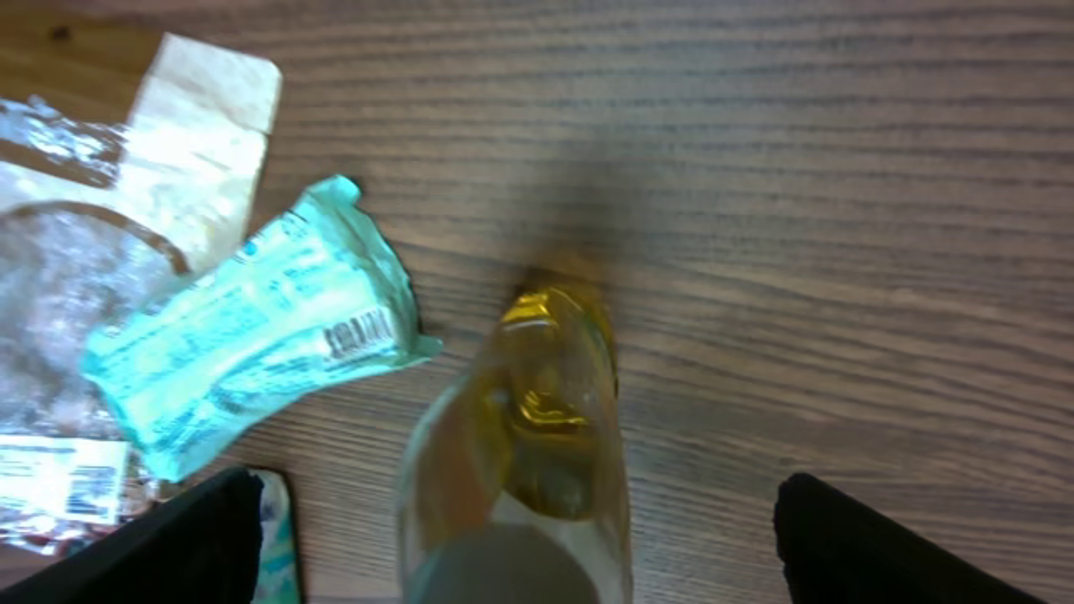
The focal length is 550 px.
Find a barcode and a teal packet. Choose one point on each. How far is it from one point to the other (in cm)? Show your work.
Barcode: at (359, 334), depth ~ 20.4 cm
Teal packet: at (292, 324), depth ~ 20.1 cm
Difference across the image ~ 2.4 cm
Depth difference = 20.4 - 20.1 = 0.3 cm
Total distance = sqrt(difference across the image**2 + depth difference**2) = sqrt(2.4**2 + 0.3**2) = 2.4 cm
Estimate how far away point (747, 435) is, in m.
0.216
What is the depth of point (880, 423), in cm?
21.0
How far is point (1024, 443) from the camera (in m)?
0.206
